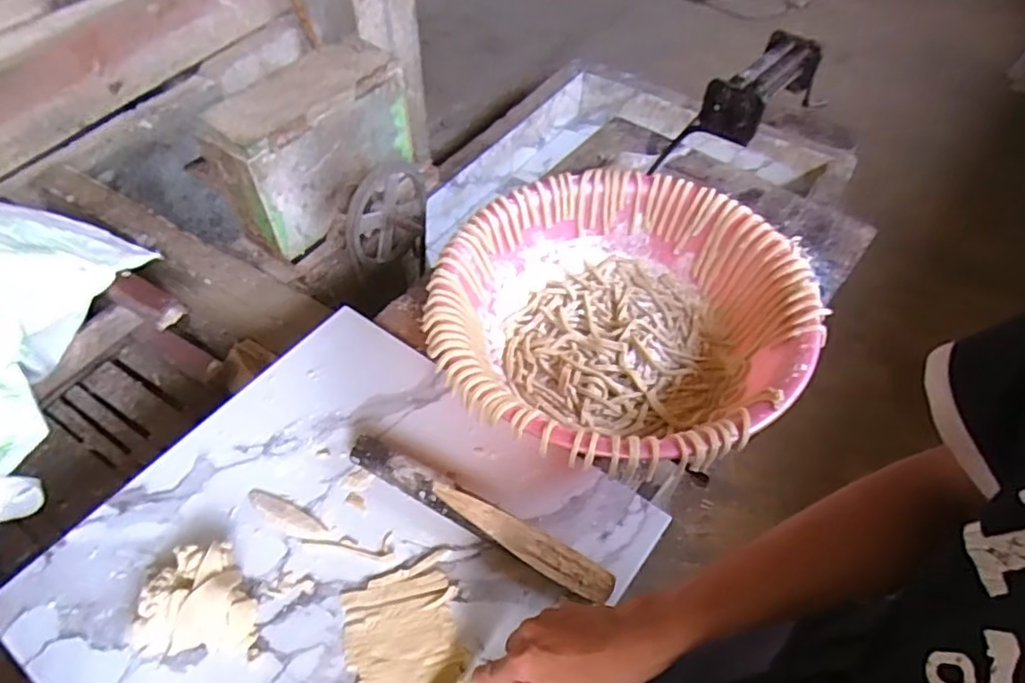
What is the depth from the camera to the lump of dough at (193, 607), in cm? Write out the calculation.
Edges: (129, 633), (259, 634)
True span across the view ≈ 12.4 cm
Apparent span = √((259 - 129)² + (634 - 633)²) = 130 px
Focal length ≈ 620 px
Depth = focal length × true span / apparent span = 620 × 12.4 / 130 = 59.1 cm
